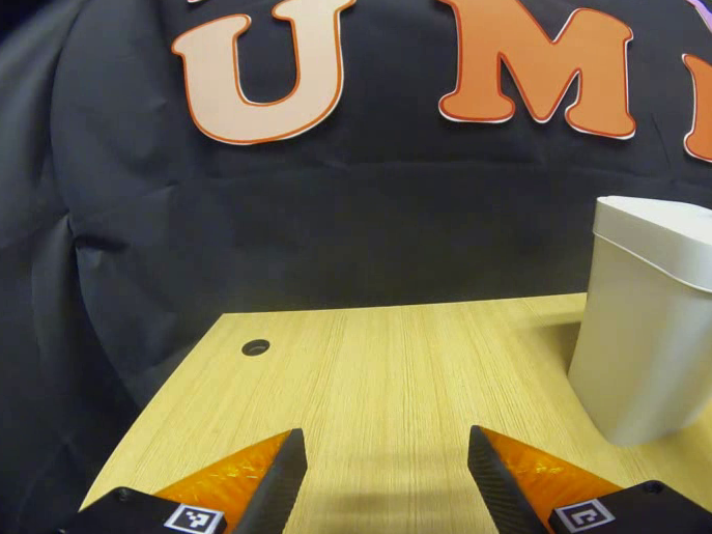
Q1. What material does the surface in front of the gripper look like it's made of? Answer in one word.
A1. Wood

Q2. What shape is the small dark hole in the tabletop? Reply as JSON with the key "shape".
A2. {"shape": "round"}

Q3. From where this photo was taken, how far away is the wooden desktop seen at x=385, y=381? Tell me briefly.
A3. The wooden desktop seen at x=385, y=381 sits about 46.4 centimetres away.

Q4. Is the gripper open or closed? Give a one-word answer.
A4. Open

